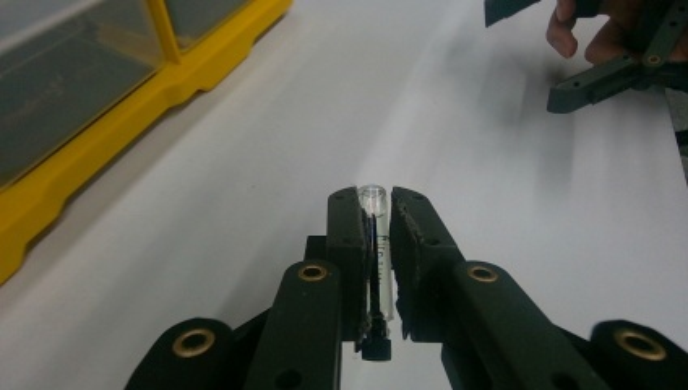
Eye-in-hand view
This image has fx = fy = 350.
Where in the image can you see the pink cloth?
Not in view.
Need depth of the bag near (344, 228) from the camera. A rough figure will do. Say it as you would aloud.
Not in this picture.
Say which is more distant from the camera: the point at (374, 350) or the point at (374, 205).
The point at (374, 205).
Estimate the distance from the camera to the point at (38, 158). A rough figure will do. Say it as you would aloud.
Sixteen centimetres.
